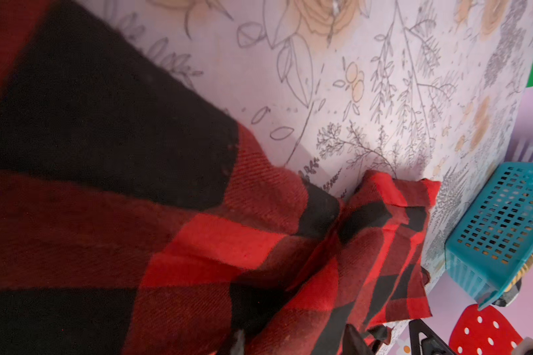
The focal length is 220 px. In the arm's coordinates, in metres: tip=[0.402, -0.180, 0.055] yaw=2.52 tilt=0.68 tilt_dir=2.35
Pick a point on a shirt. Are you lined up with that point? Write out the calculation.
Shirt: pixel (192, 258)
Spot straight below the gripper: (279, 316)
Error right in the picture ≈ -0.025 m
Error up in the picture ≈ 0.036 m
Picture right, in the arm's axes = (cos(yaw), sin(yaw)) = (cos(2.52), sin(2.52)) = (-0.813, 0.582)
Picture up, in the arm's axes = (-sin(yaw), cos(yaw)) = (-0.582, -0.813)
Move = error right · picture right + error up · picture up = -0.025 · (-0.813, 0.582) + 0.036 · (-0.582, -0.813) = (-0.001, -0.044) m
Goal = tip + move = (0.402, -0.180) + (-0.001, -0.044) = (0.401, -0.224) m
Distance to move = √((-0.001)² + (-0.044)²) = 0.044 m
Lined up (within 0.02 m)? 0.044 ≥ 0.02, so no
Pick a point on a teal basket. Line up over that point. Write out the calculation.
Teal basket: pixel (514, 224)
Spot straight below the gripper: (279, 316)
Error right in the picture ≈ 0.430 m
Error up in the picture ≈ -0.121 m, ignoring height (the point only appears above the landing spot because of the viewpoint)
Picture right, in the arm's axes = (cos(yaw), sin(yaw)) = (cos(2.52), sin(2.52)) = (-0.813, 0.582)
Picture up, in the arm's axes = (-sin(yaw), cos(yaw)) = (-0.582, -0.813)
Move = error right · picture right + error up · picture up = 0.430 · (-0.813, 0.582) + (-0.121) · (-0.582, -0.813) = (-0.279, 0.349) m
Goal = tip + move = (0.402, -0.180) + (-0.279, 0.349) = (0.123, 0.169) m
Distance to move = √((-0.279)² + 0.349²) = 0.447 m
Already lined up (within 0.02 m)? 0.447 ≥ 0.02, so no
